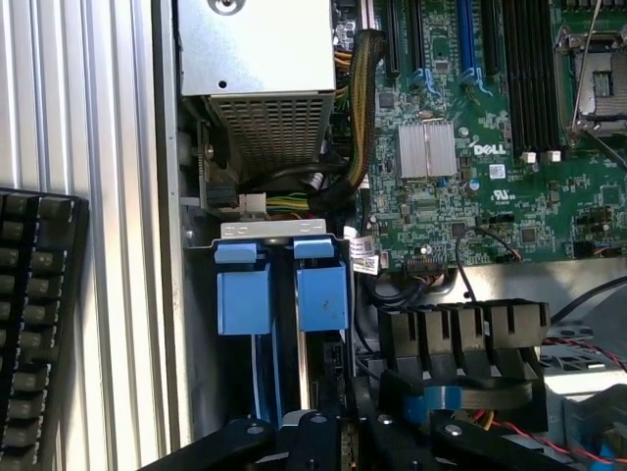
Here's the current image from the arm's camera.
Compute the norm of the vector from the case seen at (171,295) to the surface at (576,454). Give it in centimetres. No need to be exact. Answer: Approximately 22 centimetres.
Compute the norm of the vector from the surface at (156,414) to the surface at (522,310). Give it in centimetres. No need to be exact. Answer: Approximately 29 centimetres.
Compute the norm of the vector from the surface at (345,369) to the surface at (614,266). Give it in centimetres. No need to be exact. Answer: Approximately 29 centimetres.
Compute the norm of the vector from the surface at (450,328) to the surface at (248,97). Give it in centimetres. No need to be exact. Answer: Approximately 17 centimetres.
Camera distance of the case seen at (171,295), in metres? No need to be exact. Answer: About 0.15 metres from the camera.
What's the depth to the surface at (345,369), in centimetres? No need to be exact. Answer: The depth is 17 centimetres.
